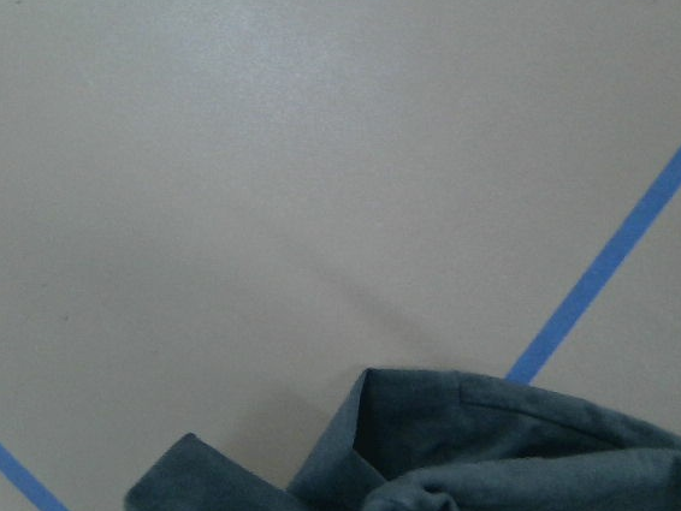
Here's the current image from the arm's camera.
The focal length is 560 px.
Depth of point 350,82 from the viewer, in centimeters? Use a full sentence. The depth of point 350,82 is 26.8 centimeters.
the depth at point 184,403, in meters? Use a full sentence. The estimated depth of point 184,403 from the camera is 0.258 meters.
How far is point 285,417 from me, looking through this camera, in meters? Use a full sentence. From the lens, point 285,417 is about 0.252 meters away.
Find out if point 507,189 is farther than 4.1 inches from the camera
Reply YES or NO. YES
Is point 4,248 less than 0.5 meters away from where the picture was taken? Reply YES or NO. YES
